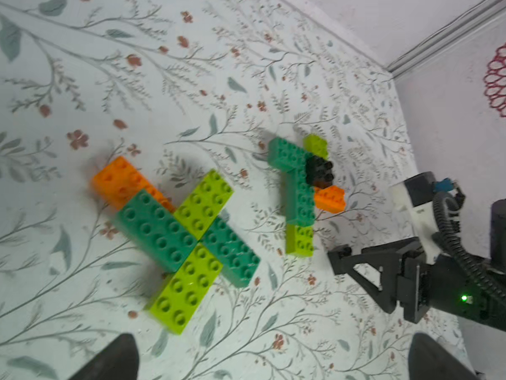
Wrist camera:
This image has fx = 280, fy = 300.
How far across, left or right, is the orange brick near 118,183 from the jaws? Left 13.5 cm.
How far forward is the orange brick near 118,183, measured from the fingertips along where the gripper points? 15.5 cm.
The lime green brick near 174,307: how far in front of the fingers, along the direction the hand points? 10.0 cm.
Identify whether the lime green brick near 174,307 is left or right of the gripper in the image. Left.
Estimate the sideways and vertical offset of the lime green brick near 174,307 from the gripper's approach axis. Left 8.2 cm; down 9.5 cm.
